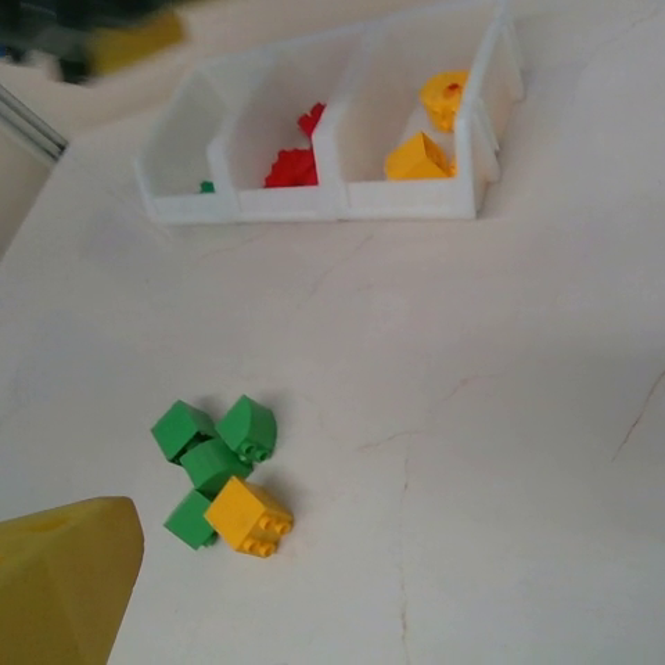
(1) Hey, how wide's the yellow brick near (245, 516)? Answer in inches.
Solution: 1.9
(2) Depth estimate for the yellow brick near (245, 516), please. Answer in inches.
Solution: 13.3
